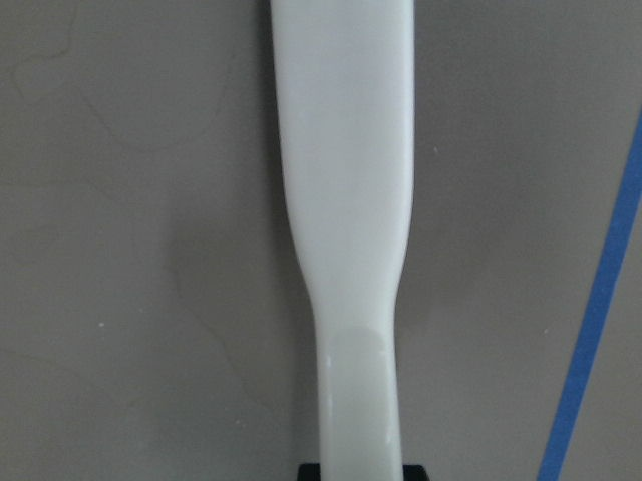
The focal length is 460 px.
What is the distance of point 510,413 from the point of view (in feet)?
0.676

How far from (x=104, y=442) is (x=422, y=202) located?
0.171 metres

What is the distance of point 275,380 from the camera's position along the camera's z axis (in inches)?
7.86

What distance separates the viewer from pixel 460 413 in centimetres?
20.5

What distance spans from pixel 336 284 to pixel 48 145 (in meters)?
0.126

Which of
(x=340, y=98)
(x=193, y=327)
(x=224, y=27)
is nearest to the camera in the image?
(x=340, y=98)

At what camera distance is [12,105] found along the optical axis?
6.93 inches

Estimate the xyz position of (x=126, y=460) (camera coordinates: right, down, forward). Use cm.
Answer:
(-8.6, 9.8, 20.4)

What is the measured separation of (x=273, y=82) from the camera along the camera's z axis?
0.178m

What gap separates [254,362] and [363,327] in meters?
0.073

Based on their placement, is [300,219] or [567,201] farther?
[567,201]

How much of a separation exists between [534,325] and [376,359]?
0.305ft

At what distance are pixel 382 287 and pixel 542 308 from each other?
0.093 metres

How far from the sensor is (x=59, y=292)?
0.622ft

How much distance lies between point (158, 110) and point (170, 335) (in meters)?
0.091

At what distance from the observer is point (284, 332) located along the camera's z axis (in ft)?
0.643

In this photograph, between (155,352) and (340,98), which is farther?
(155,352)

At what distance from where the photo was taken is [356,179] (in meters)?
0.140

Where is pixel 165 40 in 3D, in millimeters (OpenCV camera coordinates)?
(-59, -75, 174)

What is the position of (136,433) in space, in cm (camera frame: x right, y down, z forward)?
(-8.1, 8.5, 20.2)

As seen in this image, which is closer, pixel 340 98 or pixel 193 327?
pixel 340 98

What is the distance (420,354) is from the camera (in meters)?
0.200

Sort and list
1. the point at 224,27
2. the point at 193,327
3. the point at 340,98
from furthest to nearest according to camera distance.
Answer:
the point at 193,327
the point at 224,27
the point at 340,98
